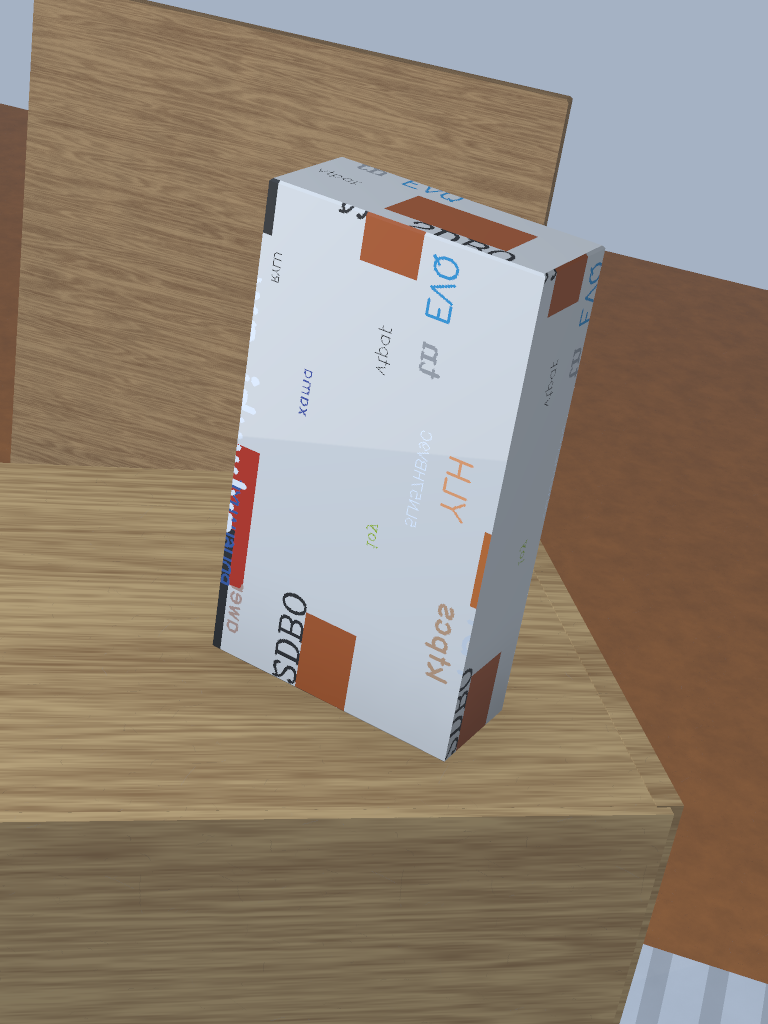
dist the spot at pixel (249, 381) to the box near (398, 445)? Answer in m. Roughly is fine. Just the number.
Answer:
0.05
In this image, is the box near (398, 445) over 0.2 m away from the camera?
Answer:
Yes.
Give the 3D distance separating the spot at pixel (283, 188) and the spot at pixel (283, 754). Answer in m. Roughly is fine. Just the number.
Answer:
0.17
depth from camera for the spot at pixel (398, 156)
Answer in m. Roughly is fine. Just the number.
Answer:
2.49
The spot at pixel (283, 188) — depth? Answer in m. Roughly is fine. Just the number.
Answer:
0.48
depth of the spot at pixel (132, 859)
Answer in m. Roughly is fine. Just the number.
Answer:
0.48
